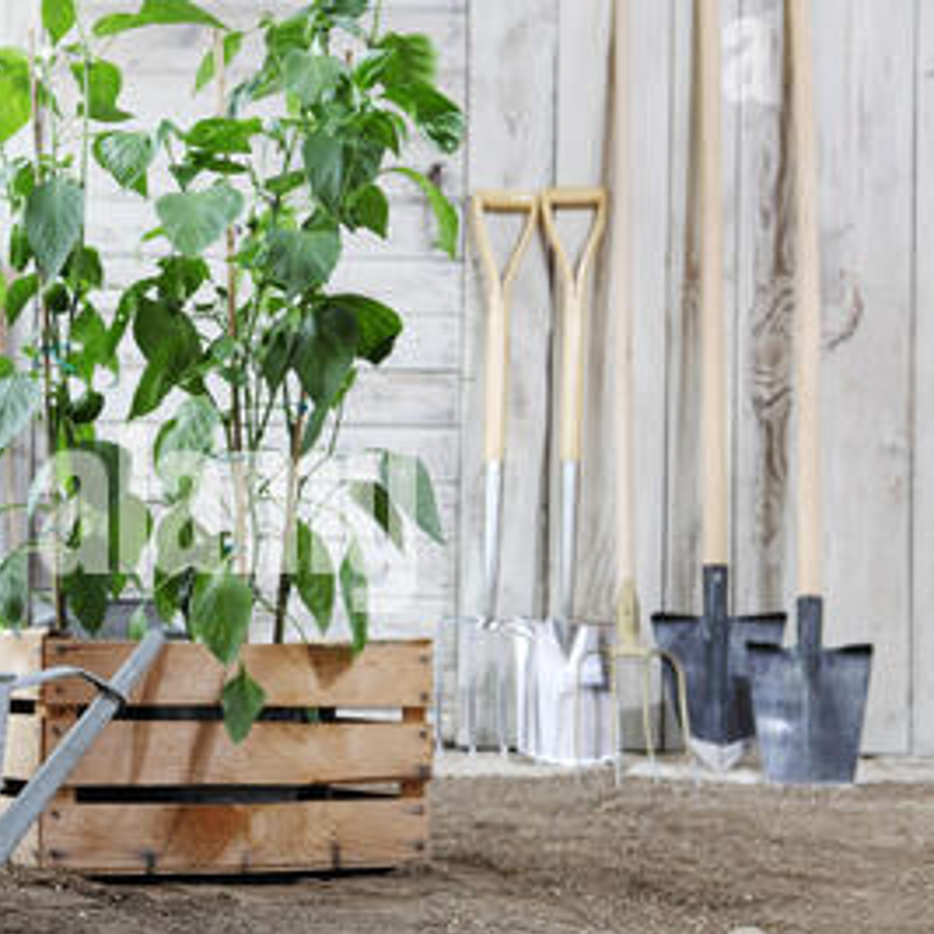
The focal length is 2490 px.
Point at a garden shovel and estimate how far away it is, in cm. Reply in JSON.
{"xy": [561, 638], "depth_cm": 424.6}
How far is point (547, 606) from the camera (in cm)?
444.0
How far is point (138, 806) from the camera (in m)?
2.860
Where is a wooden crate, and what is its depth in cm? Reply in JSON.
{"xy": [218, 781], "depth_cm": 287.9}
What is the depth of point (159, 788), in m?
2.905
